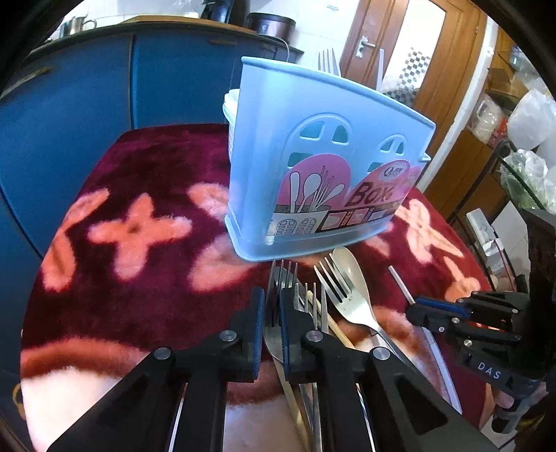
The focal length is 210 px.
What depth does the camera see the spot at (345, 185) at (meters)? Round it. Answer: 0.13 m
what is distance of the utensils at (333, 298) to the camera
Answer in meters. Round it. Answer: 0.14 m
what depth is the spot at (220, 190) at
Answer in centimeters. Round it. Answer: 22 cm
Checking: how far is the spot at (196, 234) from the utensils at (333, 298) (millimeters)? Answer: 122 mm
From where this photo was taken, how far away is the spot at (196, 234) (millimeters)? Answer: 176 mm
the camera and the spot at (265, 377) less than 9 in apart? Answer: yes
